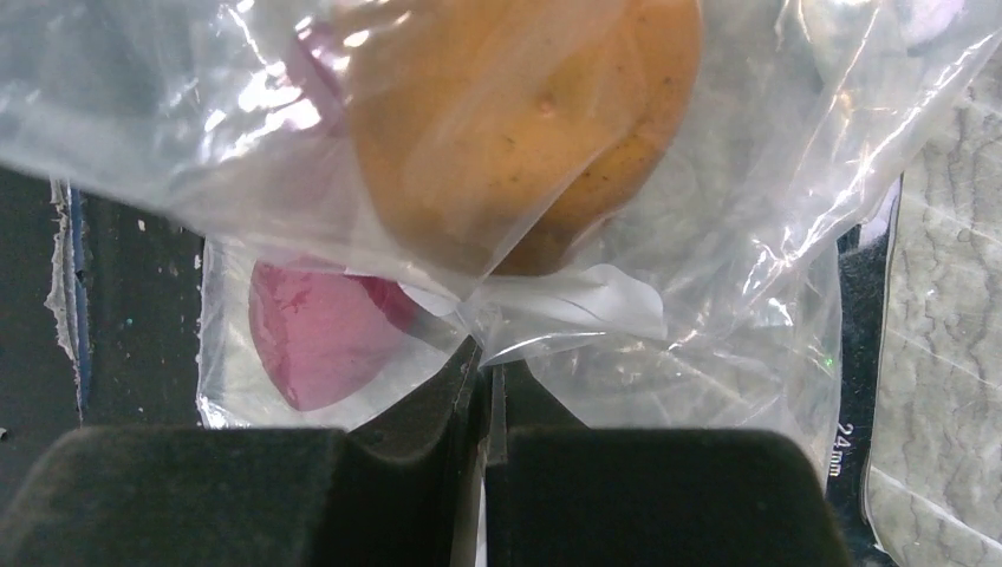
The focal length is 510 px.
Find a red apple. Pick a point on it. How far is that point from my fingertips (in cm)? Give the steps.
Where the fingertips would meet: pixel (490, 345), depth ≈ 14.9 cm
Red apple: pixel (332, 319), depth ≈ 14.7 cm
Forward = object depth - fingertip depth = 14.7 - 14.9 = -0.2 cm
Right of the fingertips ≈ -4.5 cm
Down from the fingertips ≈ -0.8 cm
Total distance = √(forward² + right² + down²) = √((-0.2)² + (-4.5)² + (-0.8)²) = 4.6 cm
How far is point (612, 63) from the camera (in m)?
0.07
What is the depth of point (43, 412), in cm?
23.2
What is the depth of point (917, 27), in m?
0.14
